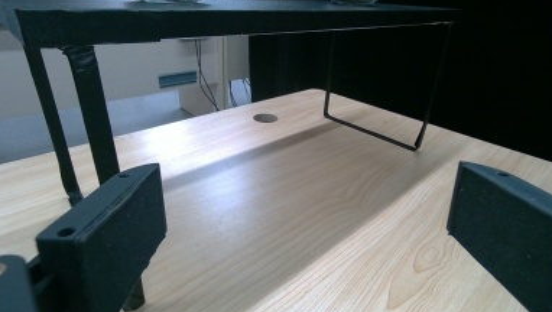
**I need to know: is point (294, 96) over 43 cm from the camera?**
Yes.

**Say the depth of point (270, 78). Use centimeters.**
171.3 cm.

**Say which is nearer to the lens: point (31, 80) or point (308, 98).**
Point (308, 98).

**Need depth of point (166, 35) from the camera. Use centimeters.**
19.0 cm.

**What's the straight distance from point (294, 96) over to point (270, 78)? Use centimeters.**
76.9 cm.

